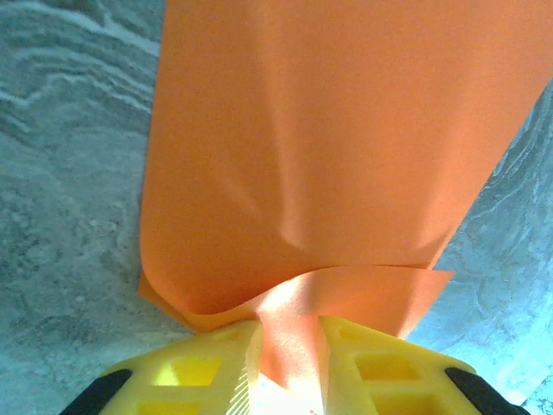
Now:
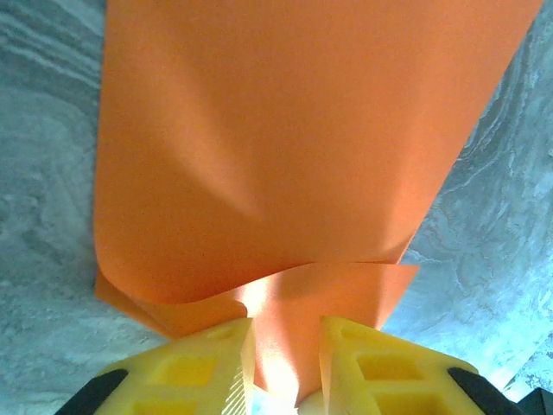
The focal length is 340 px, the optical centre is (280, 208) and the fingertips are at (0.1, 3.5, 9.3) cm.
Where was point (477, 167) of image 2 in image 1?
[503, 194]
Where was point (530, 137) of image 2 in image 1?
out of view
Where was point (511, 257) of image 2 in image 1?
[530, 280]
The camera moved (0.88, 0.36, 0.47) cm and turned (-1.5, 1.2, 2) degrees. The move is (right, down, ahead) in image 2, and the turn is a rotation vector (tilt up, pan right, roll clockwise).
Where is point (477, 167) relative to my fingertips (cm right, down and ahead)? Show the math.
Match in image 1: (503, 194)
Lens distortion: small
With the camera's turn undone = (503, 194) rotated by (1.5, -1.2, -2) degrees = (493, 178)
Shift in x = 493 - 477 = 16 px
Pixels from centre = 493 - 280 = 213 px
Depth = (focal length × move right - pixels from centre × move ahead) / shift = (340 × 0.88 - 213 × 0.47) / 16 = (299.2 - 100.11) / 16 = 199.09 / 16 = 12.4 cm
Right of the camera = (x - centre x) × depth / focal length = (477 - 280) × 12.4 / 340 = 7.2 cm
Down from the camera = (y - centre y) × depth / focal length = (167 - 208) × 12.4 / 340 = -1.5 cm
Offset = (right, down, depth) - fingertips = (7.2, -1.5, 12.4) - (0.1, 3.5, 9.3) = (7.1, -5.0, 3.1) cm
Would closing now pinch that exact spot? no
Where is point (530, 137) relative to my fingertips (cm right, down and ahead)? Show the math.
Match in image 1: out of view, so can't triangulate
Estimated depth ≈ 13.5 cm
Right of the camera = (x - centre x) × depth / focal length = (530 - 280) × 13.5 / 340 = 9.9 cm
Down from the camera = (y - centre y) × depth / focal length = (137 - 208) × 13.5 / 340 = -2.8 cm
Offset = (right, down, depth) - fingertips = (9.9, -2.8, 13.5) - (0.1, 3.5, 9.3) = (9.8, -6.3, 4.2) cm
Would closing now pinch that exact spot? no
